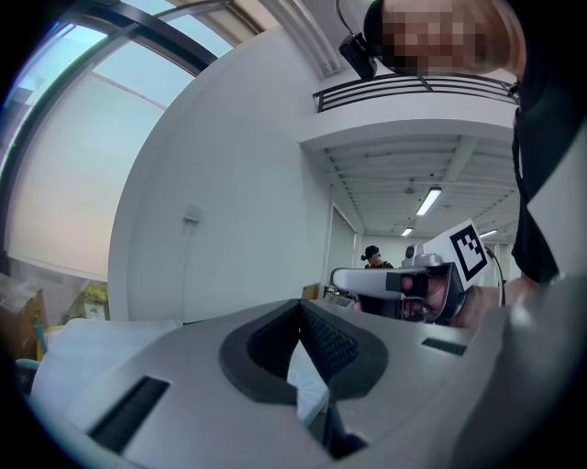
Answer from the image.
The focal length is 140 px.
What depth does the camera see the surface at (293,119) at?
Looks like 1.586 m.
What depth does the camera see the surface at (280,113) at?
Looks like 1.323 m.
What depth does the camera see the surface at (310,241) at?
Looks like 2.010 m.
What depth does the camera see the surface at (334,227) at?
Looks like 3.561 m.
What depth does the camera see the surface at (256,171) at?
Looks like 1.087 m.
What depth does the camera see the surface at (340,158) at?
Looks like 2.427 m.
